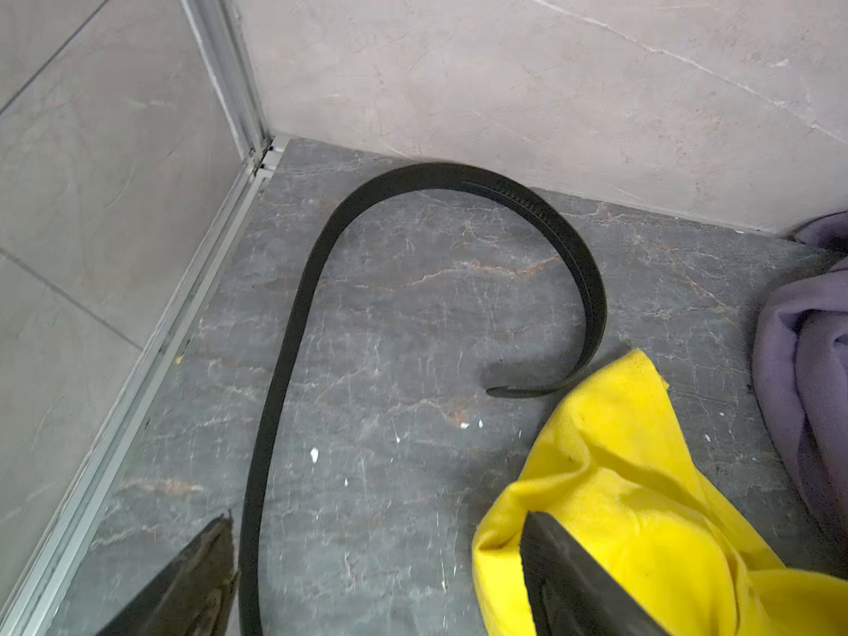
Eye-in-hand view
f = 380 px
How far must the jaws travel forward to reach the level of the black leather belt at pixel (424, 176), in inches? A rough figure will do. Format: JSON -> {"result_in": 15}
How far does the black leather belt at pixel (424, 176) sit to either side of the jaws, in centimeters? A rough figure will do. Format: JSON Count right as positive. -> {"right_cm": 5}
